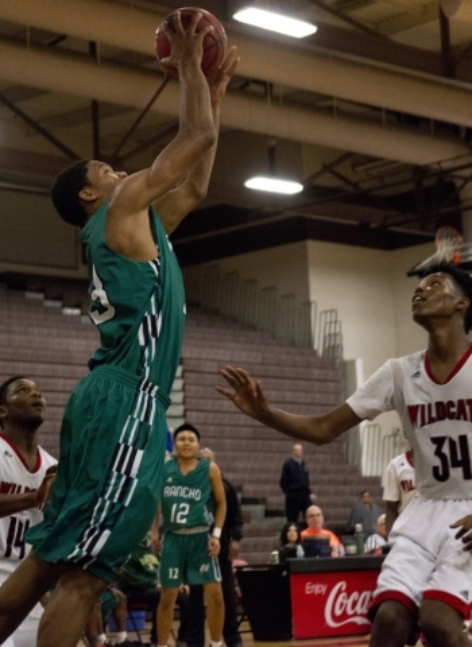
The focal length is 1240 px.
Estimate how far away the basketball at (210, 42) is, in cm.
489.1
